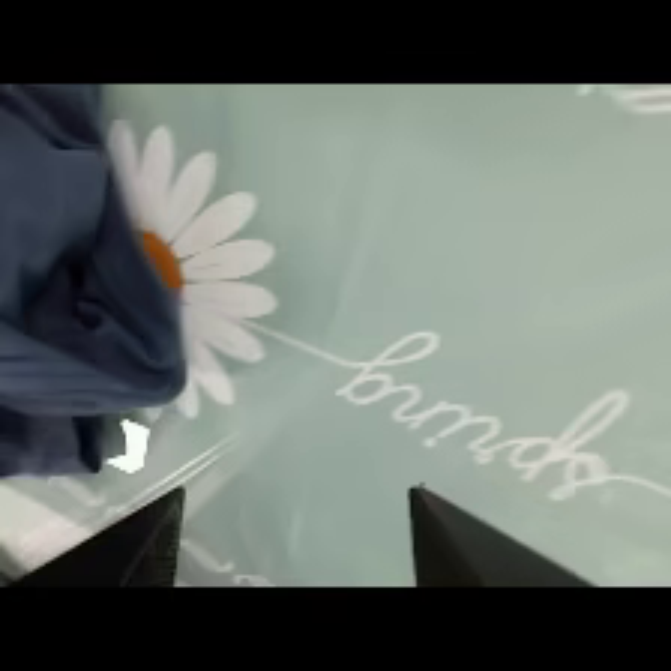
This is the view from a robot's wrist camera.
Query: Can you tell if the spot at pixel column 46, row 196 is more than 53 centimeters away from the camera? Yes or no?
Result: No.
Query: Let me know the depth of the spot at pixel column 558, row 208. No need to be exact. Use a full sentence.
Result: The spot at pixel column 558, row 208 is at a depth of 23 centimeters.
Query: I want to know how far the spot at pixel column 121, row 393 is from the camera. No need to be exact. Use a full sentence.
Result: From the viewpoint of this photo, the spot at pixel column 121, row 393 is 28 centimeters away.
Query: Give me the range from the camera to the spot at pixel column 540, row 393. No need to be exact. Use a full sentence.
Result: Seen from the camera, the spot at pixel column 540, row 393 lies at a depth of 24 centimeters.
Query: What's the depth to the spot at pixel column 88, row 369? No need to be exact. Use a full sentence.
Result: The spot at pixel column 88, row 369 lies at roughly 27 centimeters from the camera.
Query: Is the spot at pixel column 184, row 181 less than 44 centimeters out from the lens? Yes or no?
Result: Yes.
